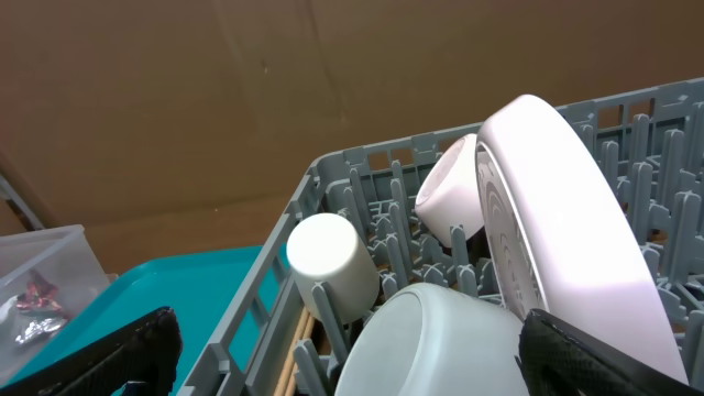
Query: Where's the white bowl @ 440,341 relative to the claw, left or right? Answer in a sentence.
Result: Relative to the end effector, the white bowl @ 440,341 falls on the right.
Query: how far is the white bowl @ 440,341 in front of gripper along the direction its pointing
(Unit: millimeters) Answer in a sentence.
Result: Moving straight along its axis, the tool tip reaches the level of the white bowl @ 440,341 after 44mm.
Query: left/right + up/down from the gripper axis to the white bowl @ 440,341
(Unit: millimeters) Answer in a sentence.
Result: To center the white bowl @ 440,341 on the tool axis, the gripper moves 40mm right and 52mm down.
